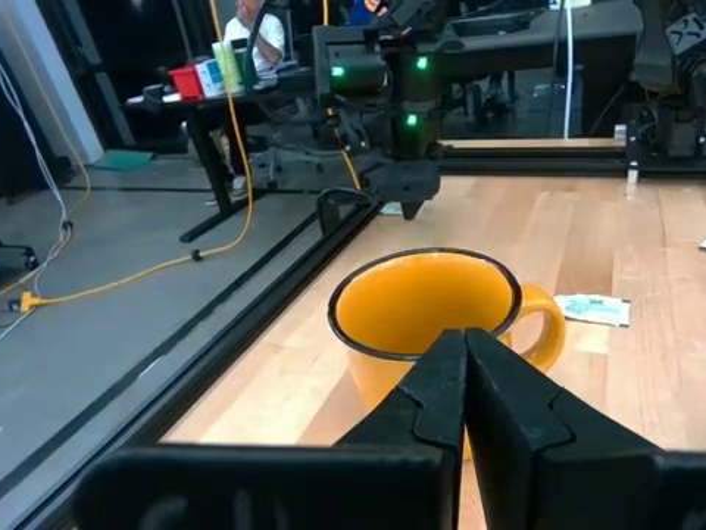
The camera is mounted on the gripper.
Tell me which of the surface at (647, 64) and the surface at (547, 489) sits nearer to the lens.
The surface at (547, 489).
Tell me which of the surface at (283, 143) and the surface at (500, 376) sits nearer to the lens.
The surface at (500, 376).
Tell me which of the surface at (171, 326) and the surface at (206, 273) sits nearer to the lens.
The surface at (171, 326).
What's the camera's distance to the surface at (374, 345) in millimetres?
312 mm.
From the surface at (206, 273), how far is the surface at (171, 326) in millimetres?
465 mm.
